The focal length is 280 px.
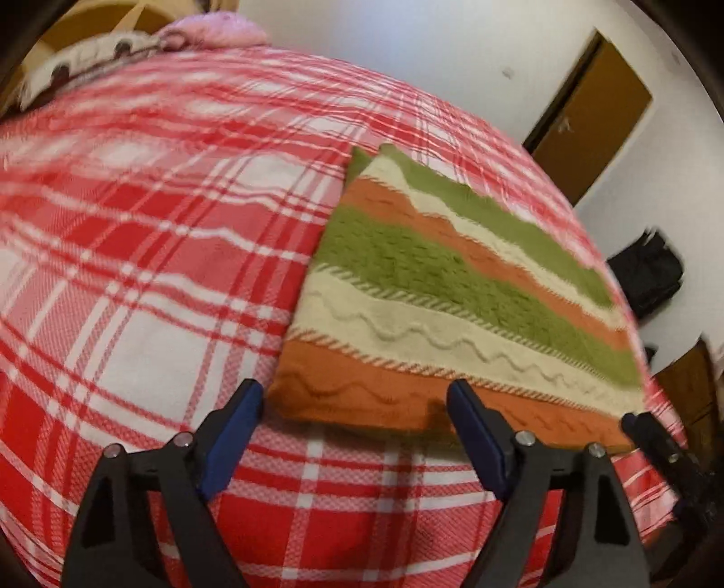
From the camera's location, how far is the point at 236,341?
0.117 meters

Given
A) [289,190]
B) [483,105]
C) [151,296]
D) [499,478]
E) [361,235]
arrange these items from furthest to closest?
[483,105]
[289,190]
[361,235]
[151,296]
[499,478]

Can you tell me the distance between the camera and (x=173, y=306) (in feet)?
0.370

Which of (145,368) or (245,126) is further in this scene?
(245,126)

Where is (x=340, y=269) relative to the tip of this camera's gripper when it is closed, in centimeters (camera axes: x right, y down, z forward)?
(-0.7, -5.3, 0.3)

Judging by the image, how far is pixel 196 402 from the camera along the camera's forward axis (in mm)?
96

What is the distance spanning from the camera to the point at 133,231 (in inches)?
4.95

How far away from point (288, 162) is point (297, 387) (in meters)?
0.202

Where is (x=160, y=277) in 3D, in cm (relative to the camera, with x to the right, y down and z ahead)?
(-10.2, -1.5, 11.8)

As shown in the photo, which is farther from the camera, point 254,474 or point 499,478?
point 254,474

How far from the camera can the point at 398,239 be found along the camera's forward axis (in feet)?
0.526

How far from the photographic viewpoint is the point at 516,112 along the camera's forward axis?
1575mm

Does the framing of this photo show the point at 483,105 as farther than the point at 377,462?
Yes

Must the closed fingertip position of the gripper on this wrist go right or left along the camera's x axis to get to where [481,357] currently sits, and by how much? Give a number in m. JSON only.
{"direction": "right", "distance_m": 0.067}

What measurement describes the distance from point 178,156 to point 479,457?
0.293 metres

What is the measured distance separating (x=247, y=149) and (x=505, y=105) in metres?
2.387

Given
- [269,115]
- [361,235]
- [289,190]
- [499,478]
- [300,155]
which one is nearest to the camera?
[499,478]

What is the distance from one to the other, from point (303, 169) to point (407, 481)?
235 millimetres

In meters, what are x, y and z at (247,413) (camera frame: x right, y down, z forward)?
(-0.040, 0.039, 0.091)

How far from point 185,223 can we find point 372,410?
5.90 inches

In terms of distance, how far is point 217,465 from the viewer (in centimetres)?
6.4

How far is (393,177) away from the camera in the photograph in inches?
8.09

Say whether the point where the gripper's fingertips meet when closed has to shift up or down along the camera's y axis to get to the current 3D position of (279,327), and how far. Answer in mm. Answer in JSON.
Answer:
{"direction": "up", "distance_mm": 25}

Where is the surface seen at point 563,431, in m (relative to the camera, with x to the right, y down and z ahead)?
(0.133, 0.080, 0.127)

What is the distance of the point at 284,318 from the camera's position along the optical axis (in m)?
0.131

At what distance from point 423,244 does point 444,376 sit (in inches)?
3.25

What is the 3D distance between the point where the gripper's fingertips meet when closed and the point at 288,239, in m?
0.092
